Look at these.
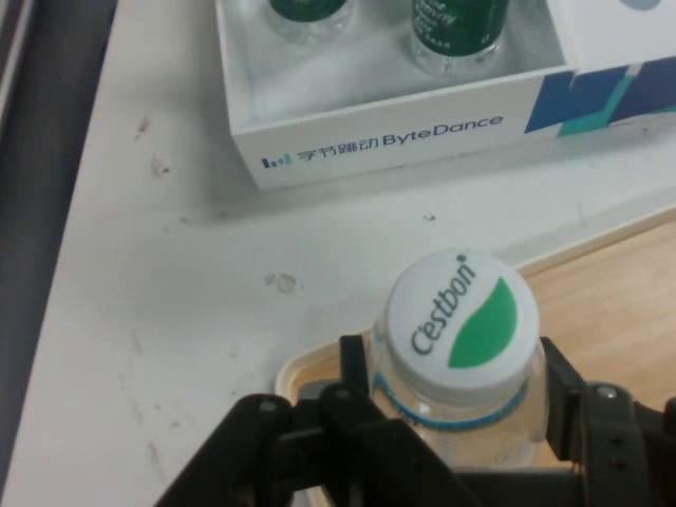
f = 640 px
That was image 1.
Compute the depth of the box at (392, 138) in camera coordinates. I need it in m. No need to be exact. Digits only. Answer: 0.40
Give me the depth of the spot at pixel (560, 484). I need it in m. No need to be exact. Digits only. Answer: 0.11
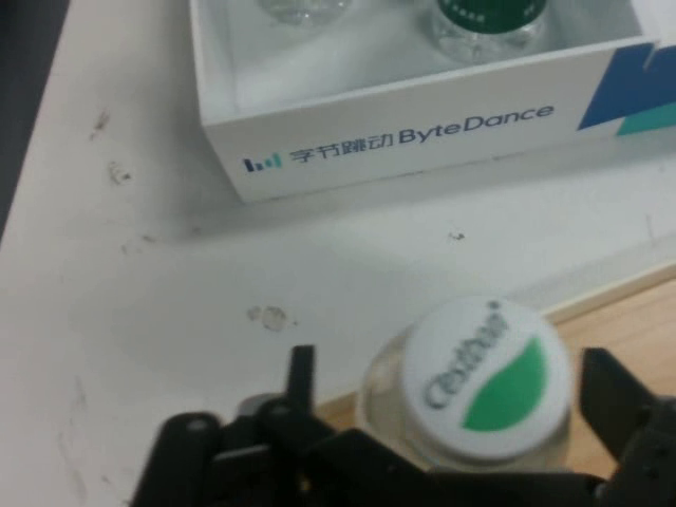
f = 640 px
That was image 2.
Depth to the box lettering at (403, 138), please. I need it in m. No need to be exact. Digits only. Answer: 0.31
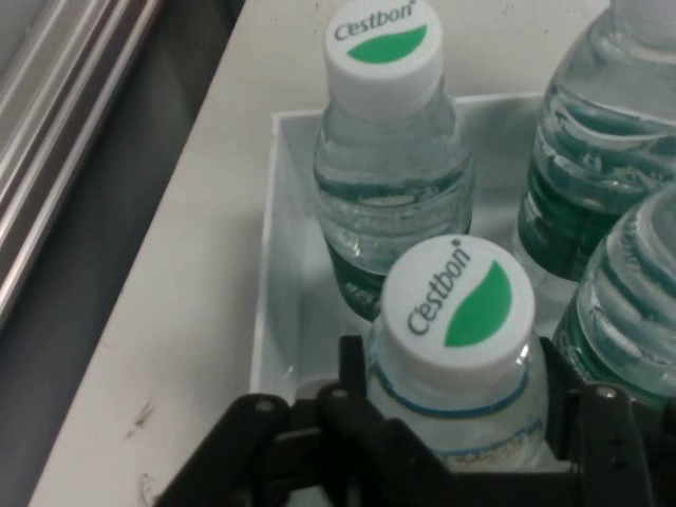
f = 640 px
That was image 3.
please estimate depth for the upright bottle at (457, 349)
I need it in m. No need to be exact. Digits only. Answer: 0.14
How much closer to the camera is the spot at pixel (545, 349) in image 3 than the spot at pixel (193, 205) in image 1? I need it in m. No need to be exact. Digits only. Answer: 0.28
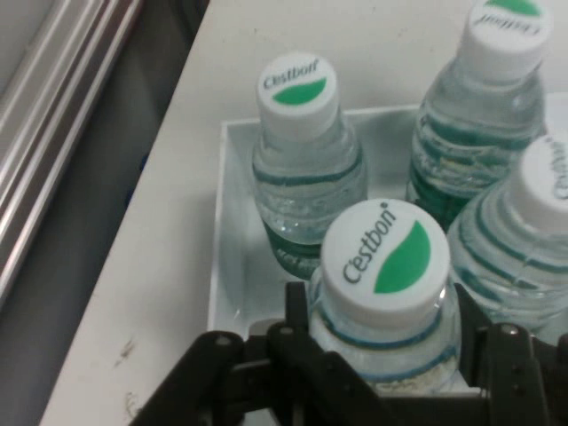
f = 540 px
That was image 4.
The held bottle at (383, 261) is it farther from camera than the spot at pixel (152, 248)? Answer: nope
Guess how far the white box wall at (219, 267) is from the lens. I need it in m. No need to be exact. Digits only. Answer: 0.31
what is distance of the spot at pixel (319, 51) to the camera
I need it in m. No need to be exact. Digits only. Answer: 0.47
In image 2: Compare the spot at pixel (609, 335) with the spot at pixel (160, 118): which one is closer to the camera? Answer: spot at pixel (609, 335)
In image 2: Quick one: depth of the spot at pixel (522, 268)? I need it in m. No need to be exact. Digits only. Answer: 0.33
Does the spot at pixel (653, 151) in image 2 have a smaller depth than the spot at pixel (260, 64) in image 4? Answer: yep
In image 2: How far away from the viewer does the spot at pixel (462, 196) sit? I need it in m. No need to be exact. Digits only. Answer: 0.35
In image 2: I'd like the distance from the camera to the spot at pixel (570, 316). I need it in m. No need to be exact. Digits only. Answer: 0.32
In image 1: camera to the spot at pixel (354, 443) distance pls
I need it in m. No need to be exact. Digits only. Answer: 0.11
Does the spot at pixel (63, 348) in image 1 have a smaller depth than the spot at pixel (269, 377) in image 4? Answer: nope
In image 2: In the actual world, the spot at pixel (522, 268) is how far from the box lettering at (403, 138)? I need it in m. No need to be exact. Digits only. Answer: 0.09
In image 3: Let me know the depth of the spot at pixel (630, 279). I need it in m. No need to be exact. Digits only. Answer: 0.19
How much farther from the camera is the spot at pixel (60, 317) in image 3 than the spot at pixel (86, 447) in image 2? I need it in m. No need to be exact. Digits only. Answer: 0.33
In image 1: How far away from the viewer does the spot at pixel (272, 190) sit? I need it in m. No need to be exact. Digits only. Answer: 0.44
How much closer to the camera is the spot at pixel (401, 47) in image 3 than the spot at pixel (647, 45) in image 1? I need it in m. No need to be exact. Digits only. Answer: 0.19
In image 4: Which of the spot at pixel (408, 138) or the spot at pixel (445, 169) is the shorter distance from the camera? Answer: spot at pixel (445, 169)
